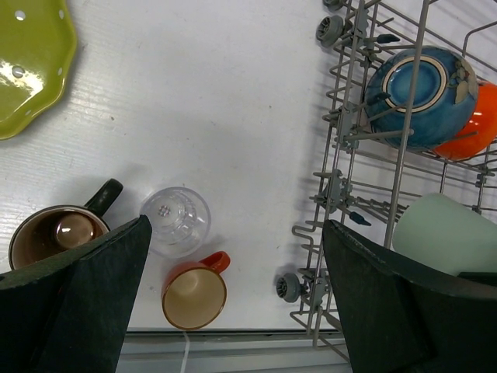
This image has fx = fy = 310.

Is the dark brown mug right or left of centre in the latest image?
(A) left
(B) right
(A) left
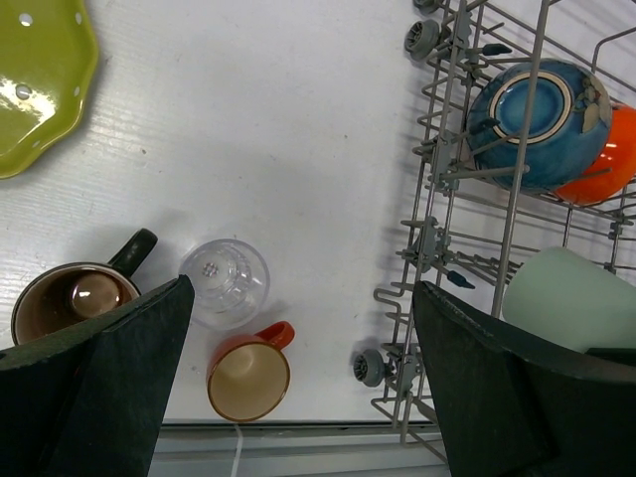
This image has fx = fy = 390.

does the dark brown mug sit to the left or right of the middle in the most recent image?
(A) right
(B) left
(B) left
